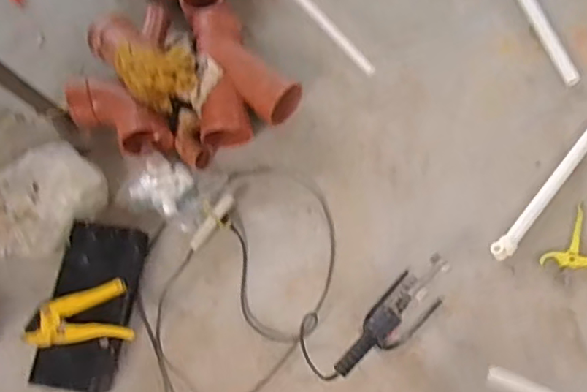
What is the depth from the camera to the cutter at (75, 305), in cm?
117.9
